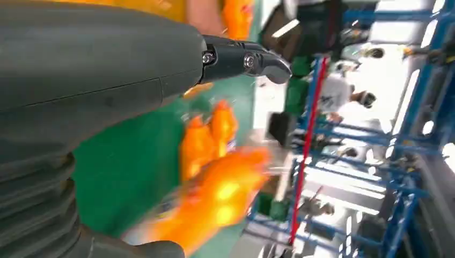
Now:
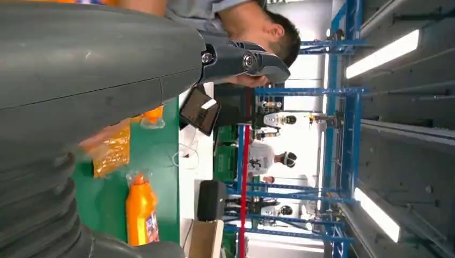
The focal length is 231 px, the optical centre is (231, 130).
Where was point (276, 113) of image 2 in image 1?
[360, 44]
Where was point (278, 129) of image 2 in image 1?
[358, 64]
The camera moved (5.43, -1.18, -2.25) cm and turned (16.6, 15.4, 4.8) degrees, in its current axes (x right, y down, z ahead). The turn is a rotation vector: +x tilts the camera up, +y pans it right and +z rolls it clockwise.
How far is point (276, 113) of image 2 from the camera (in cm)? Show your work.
Same point in image 1: (360, 44)
Lens distortion: small
Corrected for the turn = (360, 44) rotated by (-16.6, -15.4, -4.8) degrees = (279, 113)
Parallax in x = 279 − 276 = 3 px, too small to triangulate
Depth by eye ≈ 354.7 cm
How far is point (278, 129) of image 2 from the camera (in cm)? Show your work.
Same point in image 1: (358, 64)
Lens distortion: small
Corrected for the turn = (358, 64) rotated by (-16.6, -15.4, -4.8) degrees = (280, 129)
Parallax in x = 280 − 278 = 2 px, too small to triangulate
Depth by eye ≈ 368.6 cm
